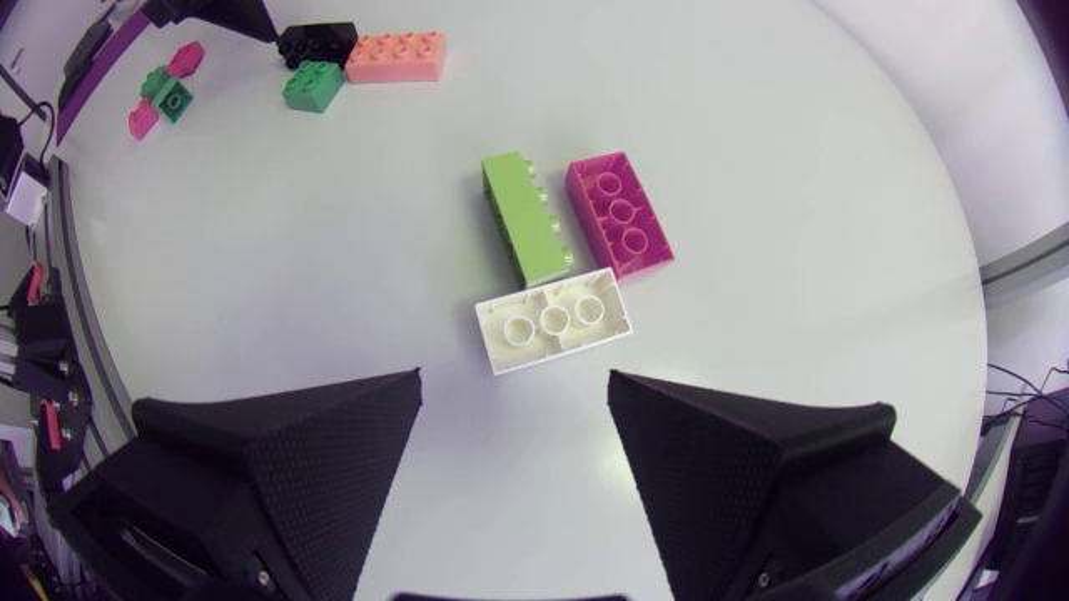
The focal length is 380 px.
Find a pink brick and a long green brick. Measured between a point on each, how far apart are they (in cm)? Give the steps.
Pink brick: at (391, 57), depth ≈ 20.3 cm
Long green brick: at (528, 226), depth ≈ 16.2 cm
Offset across the image ≈ 14.6 cm
Depth offset = 20.3 − 16.2 = 4.1 cm
Distance = √(offset across the image² + depth offset²) = √(14.6² + 4.1²) = 15.2 cm
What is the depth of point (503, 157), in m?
0.171
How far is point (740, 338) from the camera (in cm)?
18.5
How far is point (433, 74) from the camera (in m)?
0.213
